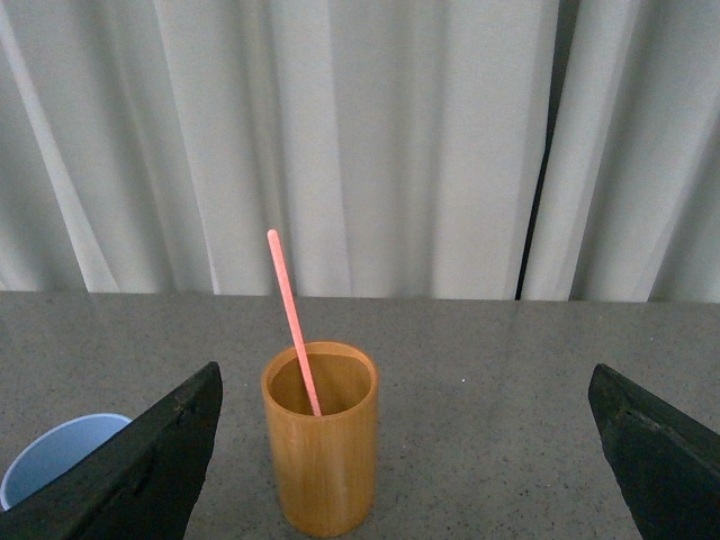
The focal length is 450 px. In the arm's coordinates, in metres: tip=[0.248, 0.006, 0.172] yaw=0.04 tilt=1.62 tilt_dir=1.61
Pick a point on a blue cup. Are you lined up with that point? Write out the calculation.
Blue cup: pixel (65, 444)
Going straight down, the gripper lands: below the image
Gap right in the image ~ -0.215 m
Gap up in the image ~ 0.139 m
Image right, in the arm's axes = (cos(yaw), sin(yaw)) = (cos(0.04), sin(0.04)) = (0.999, 0.040)
Image up, in the arm's axes = (-sin(yaw), cos(yaw)) = (-0.040, 0.999)
Move = gap right * image right + gap up * image up = -0.215 * (0.999, 0.040) + 0.139 * (-0.040, 0.999) = (-0.220, 0.130) m
Goal = tip + move = (0.248, 0.006) + (-0.220, 0.130) = (0.028, 0.136) m
Length of the move = sqrt((-0.220)**2 + 0.130**2) = 0.256 m
Lined up (within 0.02 m)? 0.256 >= 0.02, so no
